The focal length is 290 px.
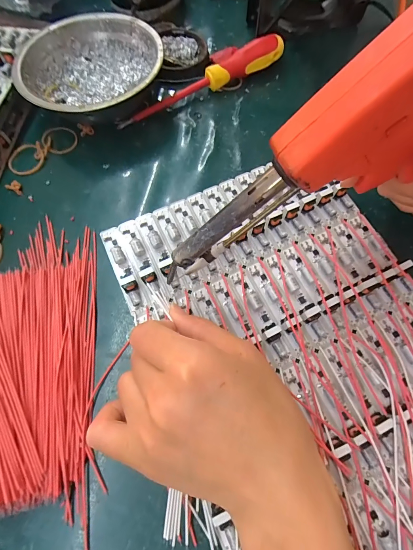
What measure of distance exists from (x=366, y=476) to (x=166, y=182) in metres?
0.249

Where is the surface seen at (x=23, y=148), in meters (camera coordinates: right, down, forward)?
(-0.163, -0.112, 0.262)

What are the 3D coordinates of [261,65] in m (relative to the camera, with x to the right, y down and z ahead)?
(0.053, -0.200, 0.281)

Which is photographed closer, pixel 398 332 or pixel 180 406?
pixel 180 406

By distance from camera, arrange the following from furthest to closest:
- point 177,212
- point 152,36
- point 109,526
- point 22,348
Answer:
point 152,36 → point 177,212 → point 22,348 → point 109,526

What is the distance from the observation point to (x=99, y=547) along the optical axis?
16.3 cm

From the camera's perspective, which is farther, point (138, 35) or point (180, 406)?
point (138, 35)

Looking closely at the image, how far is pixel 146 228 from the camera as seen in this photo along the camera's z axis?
9.19 inches

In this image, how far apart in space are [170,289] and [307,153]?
5.13 inches

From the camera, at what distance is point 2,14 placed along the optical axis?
0.321m

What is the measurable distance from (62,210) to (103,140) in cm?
7.9

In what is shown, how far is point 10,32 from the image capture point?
28.0 cm

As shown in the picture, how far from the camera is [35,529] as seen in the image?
16.7cm

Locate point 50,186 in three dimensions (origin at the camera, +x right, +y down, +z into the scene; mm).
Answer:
(-135, -77, 254)

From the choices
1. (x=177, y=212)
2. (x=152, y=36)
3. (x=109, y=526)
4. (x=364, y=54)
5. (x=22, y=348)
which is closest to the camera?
(x=364, y=54)

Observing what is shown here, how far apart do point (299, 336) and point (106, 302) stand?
0.140m

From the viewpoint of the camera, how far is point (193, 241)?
0.172 meters

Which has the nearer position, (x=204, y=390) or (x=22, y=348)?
(x=204, y=390)

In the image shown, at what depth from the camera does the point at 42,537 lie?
16.6cm

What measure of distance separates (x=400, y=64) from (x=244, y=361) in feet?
0.442

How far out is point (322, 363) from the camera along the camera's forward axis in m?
0.195

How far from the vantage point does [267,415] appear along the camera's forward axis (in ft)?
0.418

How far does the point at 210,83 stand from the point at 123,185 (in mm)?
133
